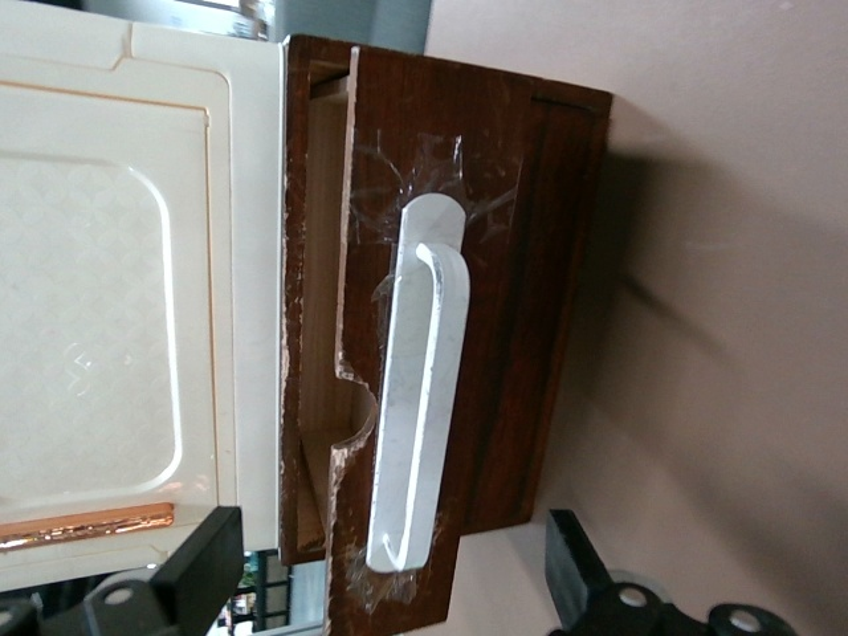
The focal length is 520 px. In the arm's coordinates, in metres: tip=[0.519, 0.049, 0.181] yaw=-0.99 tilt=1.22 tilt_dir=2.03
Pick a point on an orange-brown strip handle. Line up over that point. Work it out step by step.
Orange-brown strip handle: pixel (86, 526)
Where the gripper would land: (796, 429)
Error right in the picture ≈ -0.223 m
Error up in the picture ≈ -0.083 m
Picture right, in the arm's axes = (cos(yaw), sin(yaw)) = (cos(-0.99), sin(-0.99)) = (0.549, -0.836)
Picture up, in the arm's axes = (-sin(yaw), cos(yaw)) = (0.836, 0.549)
Move = error right · picture right + error up · picture up = -0.223 · (0.549, -0.836) + (-0.083) · (0.836, 0.549) = (-0.192, 0.141) m
New position = tip + move = (0.519, 0.049) + (-0.192, 0.141) = (0.327, 0.190) m
Length of the move = √((-0.192)² + 0.141²) = 0.238 m
Lined up before moving (within 0.02 m)? 0.238 ≥ 0.02, so no
